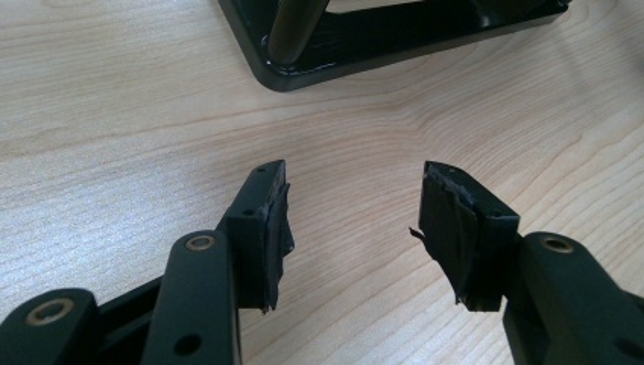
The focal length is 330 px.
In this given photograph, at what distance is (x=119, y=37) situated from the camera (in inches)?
5.29

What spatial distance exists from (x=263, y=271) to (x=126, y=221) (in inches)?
2.76

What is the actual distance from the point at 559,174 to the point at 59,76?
27.0 centimetres

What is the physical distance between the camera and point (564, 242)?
0.07 metres

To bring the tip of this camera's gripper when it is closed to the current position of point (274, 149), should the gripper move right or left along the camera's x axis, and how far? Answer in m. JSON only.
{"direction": "left", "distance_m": 0.031}

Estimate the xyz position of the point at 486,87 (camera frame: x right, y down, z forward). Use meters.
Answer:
(0.106, -0.062, 0.212)

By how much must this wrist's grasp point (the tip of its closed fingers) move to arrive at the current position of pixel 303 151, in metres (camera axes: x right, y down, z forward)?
(-0.019, -0.016, 0.038)

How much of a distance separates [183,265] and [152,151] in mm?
79

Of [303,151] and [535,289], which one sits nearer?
[535,289]

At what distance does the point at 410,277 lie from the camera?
150mm

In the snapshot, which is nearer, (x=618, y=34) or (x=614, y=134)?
(x=614, y=134)

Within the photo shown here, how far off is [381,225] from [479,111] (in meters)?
0.11

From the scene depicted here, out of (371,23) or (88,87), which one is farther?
(371,23)

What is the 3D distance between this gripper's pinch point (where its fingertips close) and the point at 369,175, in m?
0.05

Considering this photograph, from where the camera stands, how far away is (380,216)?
0.15m

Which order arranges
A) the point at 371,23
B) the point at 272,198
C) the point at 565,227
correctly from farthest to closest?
the point at 565,227
the point at 371,23
the point at 272,198

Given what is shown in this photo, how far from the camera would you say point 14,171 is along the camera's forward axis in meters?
0.11

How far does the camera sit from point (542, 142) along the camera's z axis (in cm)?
21.6

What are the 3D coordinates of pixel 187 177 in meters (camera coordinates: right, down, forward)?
(-0.052, -0.002, 0.128)

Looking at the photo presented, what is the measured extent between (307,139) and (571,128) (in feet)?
0.66

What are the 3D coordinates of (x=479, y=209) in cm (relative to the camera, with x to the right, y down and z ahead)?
(3.5, 0.6, 7.3)

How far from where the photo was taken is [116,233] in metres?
0.11

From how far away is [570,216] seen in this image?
204 mm

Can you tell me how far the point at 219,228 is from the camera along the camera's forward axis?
0.08 meters

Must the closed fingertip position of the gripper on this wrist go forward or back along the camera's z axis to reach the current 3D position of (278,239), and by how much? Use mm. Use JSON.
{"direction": "back", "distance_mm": 23}

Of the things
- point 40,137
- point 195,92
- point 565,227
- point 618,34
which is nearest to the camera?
point 40,137

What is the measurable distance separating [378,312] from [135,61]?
145 mm
